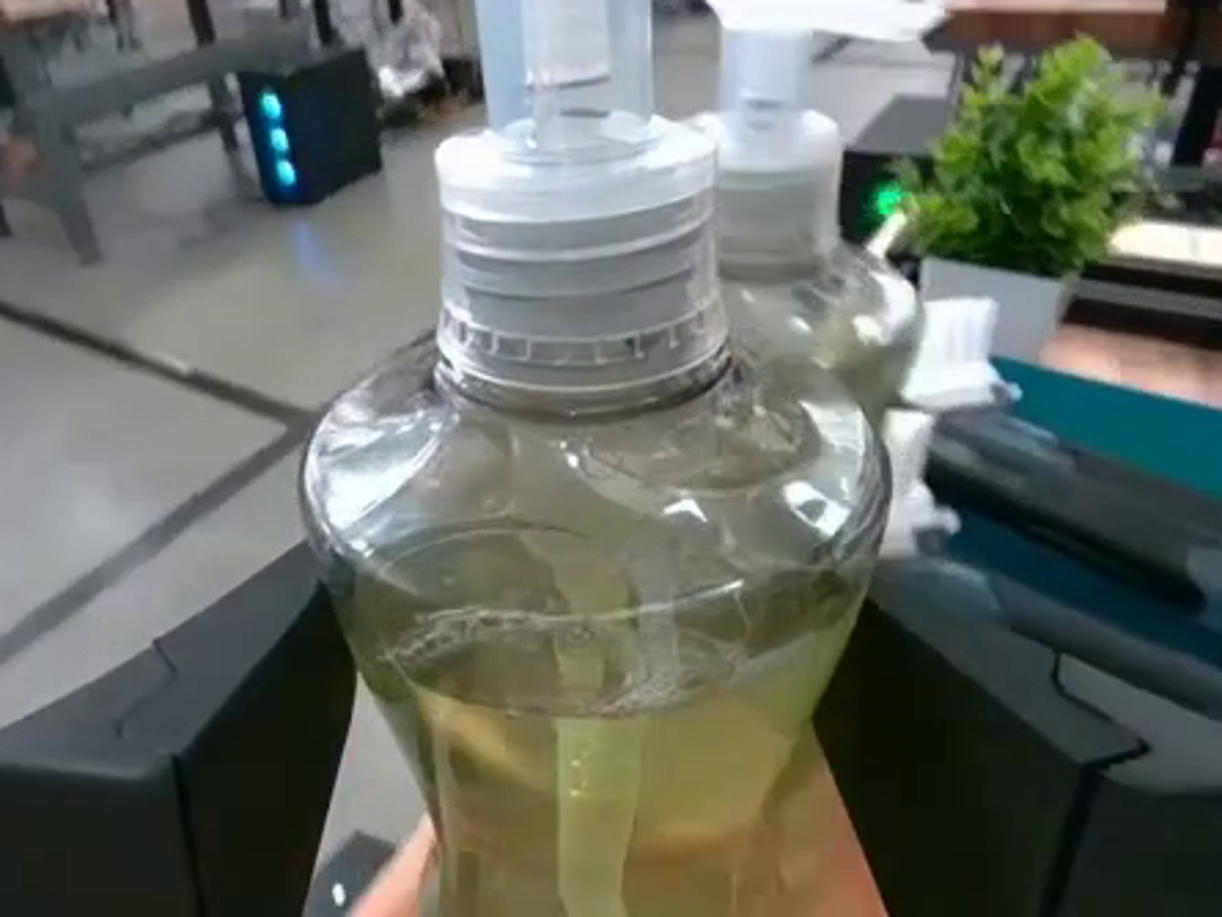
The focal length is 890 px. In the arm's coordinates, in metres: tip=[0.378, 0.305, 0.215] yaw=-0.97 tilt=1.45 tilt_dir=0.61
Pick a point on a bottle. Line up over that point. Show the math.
Bottle: at (600, 506)
Where the gripper would land: (593, 584)
Error right in the picture ~ 0.001 m
Error up in the picture ~ -0.020 m (measured parallel to the ground, though from here the point appears above the landing spot)
Picture right, in the arm's axes = (cos(yaw), sin(yaw)) = (cos(-0.97), sin(-0.97)) = (0.565, -0.825)
Picture up, in the arm's axes = (-sin(yaw), cos(yaw)) = (0.825, 0.565)
Move = error right * picture right + error up * picture up = 0.001 * (0.565, -0.825) + (-0.020) * (0.825, 0.565) = (-0.016, -0.012) m
Target = tip + move = (0.378, 0.305) + (-0.016, -0.012) = (0.362, 0.293) m
Length of the move = sqrt((-0.016)**2 + (-0.012)**2) = 0.02000 m
Lined up before the move (within 0.02 m)? 0.02000 >= 0.02, so no
